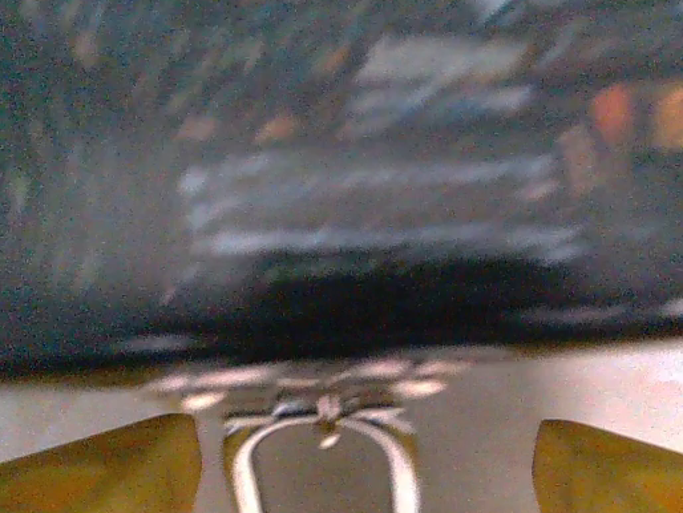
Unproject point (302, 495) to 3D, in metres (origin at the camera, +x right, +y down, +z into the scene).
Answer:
(-0.008, 0.049, 0.108)

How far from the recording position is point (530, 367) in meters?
0.115

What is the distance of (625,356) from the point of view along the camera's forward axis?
4.54 inches

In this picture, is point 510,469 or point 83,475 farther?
point 510,469

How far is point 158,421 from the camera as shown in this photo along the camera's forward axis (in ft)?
0.287

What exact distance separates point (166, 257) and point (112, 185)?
1.9cm

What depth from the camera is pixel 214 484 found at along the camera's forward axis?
0.360ft

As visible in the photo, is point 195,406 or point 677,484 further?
point 195,406

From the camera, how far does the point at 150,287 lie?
11.2cm

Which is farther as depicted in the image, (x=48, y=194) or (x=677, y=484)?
(x=48, y=194)

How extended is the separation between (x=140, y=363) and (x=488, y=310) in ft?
0.242

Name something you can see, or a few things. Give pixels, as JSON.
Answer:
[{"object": "dark tin wall", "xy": [372, 129]}]

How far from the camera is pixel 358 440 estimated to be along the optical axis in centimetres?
10.8

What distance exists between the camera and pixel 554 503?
0.084 metres

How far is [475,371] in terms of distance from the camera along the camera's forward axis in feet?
0.377

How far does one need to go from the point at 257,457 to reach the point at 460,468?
43 mm

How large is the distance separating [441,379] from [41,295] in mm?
87

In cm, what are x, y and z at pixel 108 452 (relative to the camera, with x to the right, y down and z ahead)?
(-3.4, 2.9, 7.7)
